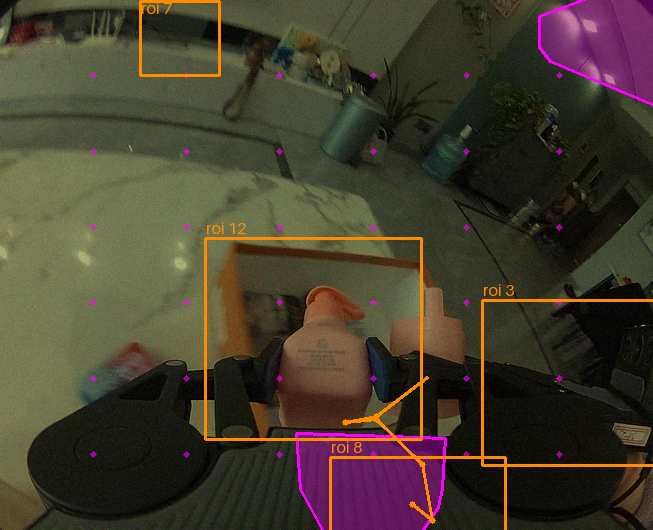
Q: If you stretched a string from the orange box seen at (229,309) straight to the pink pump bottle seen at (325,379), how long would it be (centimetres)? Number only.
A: 20
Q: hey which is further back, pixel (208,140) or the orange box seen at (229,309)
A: pixel (208,140)
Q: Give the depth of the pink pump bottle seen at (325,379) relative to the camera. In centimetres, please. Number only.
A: 12
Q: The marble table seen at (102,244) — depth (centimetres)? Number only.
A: 34
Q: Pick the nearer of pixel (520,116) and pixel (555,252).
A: pixel (520,116)
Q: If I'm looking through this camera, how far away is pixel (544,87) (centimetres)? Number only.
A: 199
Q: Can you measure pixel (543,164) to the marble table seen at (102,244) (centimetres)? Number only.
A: 366
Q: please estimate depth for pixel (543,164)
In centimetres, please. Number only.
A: 257
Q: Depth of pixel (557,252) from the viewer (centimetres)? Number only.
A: 385
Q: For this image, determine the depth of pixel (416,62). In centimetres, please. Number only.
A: 176
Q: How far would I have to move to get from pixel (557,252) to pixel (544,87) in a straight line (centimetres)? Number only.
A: 283
